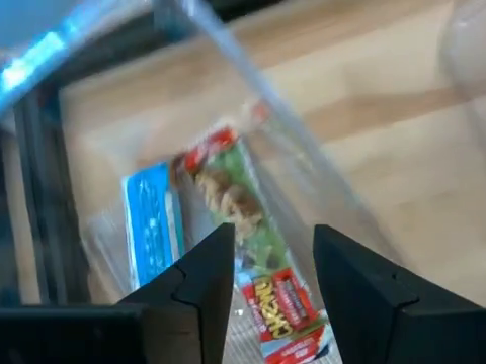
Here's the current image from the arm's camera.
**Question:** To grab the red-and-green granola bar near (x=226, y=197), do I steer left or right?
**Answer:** left

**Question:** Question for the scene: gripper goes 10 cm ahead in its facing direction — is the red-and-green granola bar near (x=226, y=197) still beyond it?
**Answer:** No.

